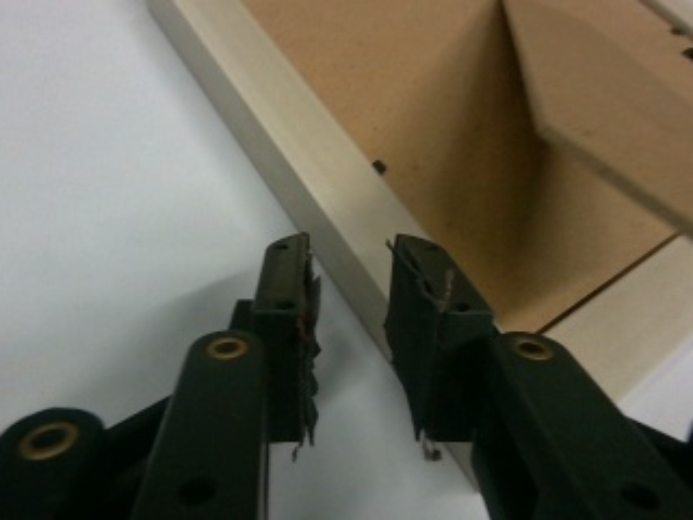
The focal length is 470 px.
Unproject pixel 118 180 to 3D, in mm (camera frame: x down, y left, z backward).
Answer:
(-24, 70, -139)

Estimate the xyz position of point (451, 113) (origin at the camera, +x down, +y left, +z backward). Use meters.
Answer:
(-0.055, -0.039, -0.180)

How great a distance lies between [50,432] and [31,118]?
0.125m

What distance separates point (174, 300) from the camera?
126 mm

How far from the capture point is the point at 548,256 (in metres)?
0.163

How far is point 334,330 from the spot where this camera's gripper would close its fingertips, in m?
0.023

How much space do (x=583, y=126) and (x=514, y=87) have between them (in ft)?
0.395

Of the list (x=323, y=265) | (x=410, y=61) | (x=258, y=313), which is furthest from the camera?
(x=410, y=61)

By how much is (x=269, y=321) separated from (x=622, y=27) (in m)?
0.239

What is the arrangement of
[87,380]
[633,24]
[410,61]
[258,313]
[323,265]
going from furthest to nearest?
1. [633,24]
2. [410,61]
3. [323,265]
4. [87,380]
5. [258,313]

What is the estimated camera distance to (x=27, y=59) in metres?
0.152

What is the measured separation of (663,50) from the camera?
0.227 metres

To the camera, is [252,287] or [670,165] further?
[252,287]

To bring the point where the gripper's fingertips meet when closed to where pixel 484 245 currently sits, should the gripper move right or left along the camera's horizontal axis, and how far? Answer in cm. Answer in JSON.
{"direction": "right", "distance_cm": 4.4}

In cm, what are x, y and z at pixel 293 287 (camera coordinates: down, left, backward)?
(0.5, 1.0, -8.3)

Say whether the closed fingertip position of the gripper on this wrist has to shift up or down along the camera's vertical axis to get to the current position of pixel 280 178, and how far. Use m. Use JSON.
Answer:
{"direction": "up", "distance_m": 0.033}

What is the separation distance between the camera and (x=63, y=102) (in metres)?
0.148

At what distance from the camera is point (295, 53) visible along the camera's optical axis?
169 mm

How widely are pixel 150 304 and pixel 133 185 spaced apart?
4.1 cm

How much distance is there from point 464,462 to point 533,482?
62 mm

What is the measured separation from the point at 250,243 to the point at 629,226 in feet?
0.453

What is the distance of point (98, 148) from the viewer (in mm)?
143

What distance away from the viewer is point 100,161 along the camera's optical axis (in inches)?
5.53

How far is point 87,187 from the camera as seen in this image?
13.5cm

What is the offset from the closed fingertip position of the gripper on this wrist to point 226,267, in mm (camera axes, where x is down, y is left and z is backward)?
(-5, 35, -21)

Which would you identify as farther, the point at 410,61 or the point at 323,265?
the point at 410,61

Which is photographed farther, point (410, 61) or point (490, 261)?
point (410, 61)
